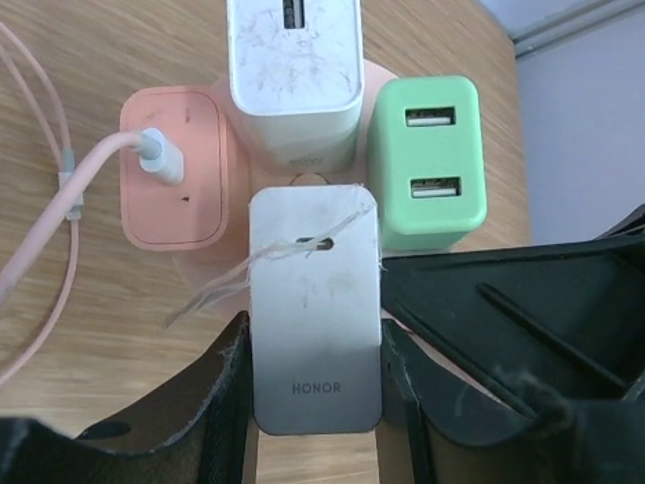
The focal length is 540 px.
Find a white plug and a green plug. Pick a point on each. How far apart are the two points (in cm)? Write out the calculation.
White plug: at (161, 160), depth ≈ 13.2 cm
Green plug: at (426, 137), depth ≈ 13.5 cm
Gap across the image ≈ 6.6 cm
Depth gap = 13.5 - 13.2 = 0.3 cm
Distance = √(gap across the image² + depth gap²) = √(6.6² + 0.3²) = 6.6 cm
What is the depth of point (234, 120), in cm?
13.8
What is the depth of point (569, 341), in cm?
15.5
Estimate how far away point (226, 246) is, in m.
0.150
